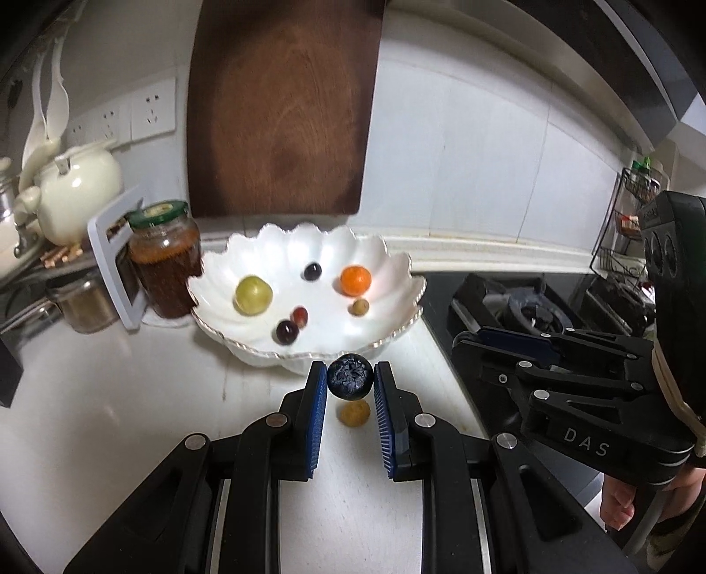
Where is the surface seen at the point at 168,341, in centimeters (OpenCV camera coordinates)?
(-23.2, 5.4, 28.9)

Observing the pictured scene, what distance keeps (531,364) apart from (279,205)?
379 millimetres

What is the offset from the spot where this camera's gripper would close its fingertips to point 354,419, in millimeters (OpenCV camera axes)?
(5, 72, 96)

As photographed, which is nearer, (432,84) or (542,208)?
(432,84)

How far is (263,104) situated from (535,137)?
0.529 metres

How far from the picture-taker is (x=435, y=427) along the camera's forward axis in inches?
2.79

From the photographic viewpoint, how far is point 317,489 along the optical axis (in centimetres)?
18.4

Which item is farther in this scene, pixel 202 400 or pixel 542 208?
pixel 542 208

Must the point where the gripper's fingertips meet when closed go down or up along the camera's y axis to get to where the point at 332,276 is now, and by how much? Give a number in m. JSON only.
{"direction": "up", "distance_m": 0.071}

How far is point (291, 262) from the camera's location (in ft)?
1.392

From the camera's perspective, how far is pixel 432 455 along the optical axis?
60 millimetres

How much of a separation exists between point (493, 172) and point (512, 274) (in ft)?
0.716

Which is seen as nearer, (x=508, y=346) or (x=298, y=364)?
(x=508, y=346)

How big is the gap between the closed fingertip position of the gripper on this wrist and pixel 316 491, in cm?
13.5

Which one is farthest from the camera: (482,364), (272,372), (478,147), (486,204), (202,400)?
(486,204)

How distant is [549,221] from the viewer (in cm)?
53.8

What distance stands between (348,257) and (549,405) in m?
0.378

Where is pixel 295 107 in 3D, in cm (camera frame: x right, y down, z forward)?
(-7.5, -26.5, 30.0)

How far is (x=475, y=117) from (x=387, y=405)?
1.659 ft

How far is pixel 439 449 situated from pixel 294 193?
387 mm

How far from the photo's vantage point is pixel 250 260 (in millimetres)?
384

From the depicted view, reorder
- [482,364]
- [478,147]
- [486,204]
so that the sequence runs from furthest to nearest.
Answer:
1. [486,204]
2. [478,147]
3. [482,364]

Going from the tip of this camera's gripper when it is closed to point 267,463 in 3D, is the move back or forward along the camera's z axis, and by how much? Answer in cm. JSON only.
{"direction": "back", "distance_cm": 7.4}

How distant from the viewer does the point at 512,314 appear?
320 mm

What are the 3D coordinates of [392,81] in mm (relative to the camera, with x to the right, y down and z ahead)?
(66, -338, 317)

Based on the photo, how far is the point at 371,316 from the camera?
1.153 feet

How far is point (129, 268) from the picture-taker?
10.70 inches
